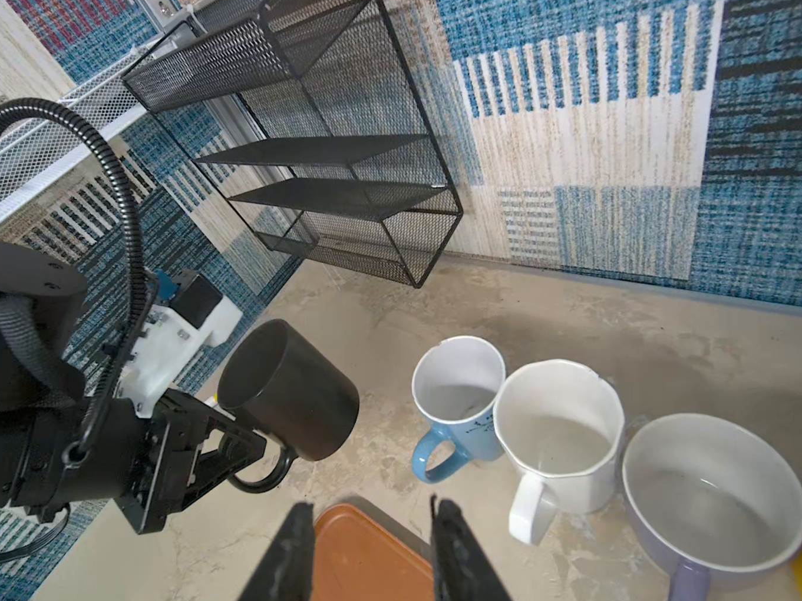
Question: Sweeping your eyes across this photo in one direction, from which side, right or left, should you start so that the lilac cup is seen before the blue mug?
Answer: right

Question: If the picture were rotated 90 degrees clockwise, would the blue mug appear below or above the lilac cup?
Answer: above

